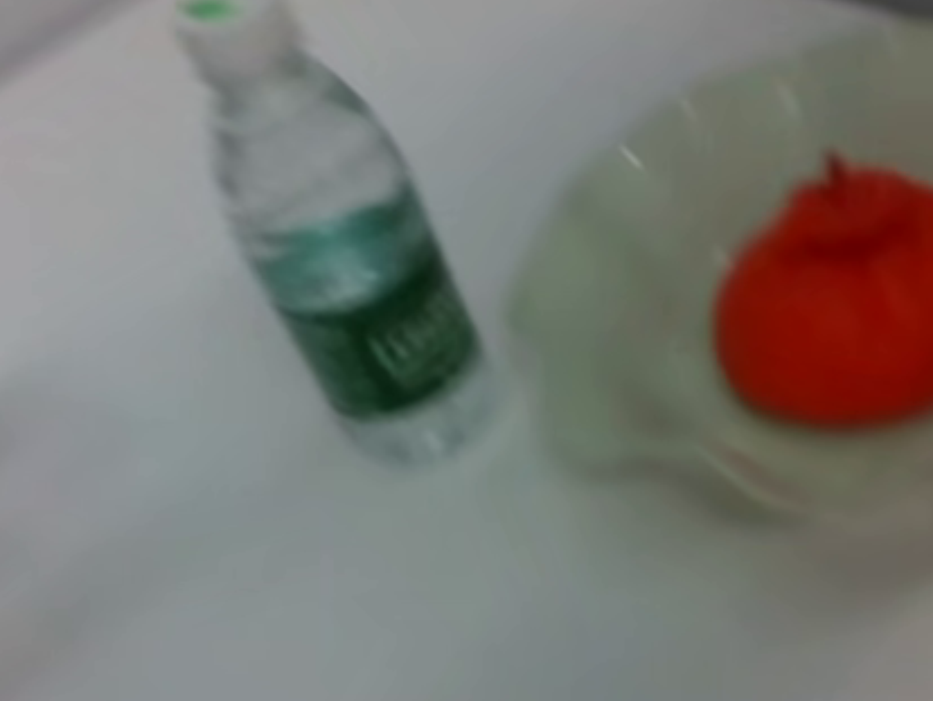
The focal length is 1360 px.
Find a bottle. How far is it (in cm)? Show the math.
Position in the image: (325, 213)
Edge pixels: (246, 256), (411, 183)
Size in pixels = √((411 - 246)² + (256 - 183)²) = 180 px
Real size ≈ 5.8 cm
Distance = focal length · real size / size in pixels = 1360 · 5.8 / 180 = 43.8 cm
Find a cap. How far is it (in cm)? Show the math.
Position in the image: (235, 30)
Edge pixels: (188, 51), (285, 3)
Size in pixels = √((285 - 188)² + (51 - 3)²) = 108 px
Real size ≈ 3.1 cm
Distance = focal length · real size / size in pixels = 1360 · 3.1 / 108 = 39.0 cm
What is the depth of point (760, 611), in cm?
40.8
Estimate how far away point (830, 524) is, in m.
0.42
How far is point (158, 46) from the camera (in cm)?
80.3
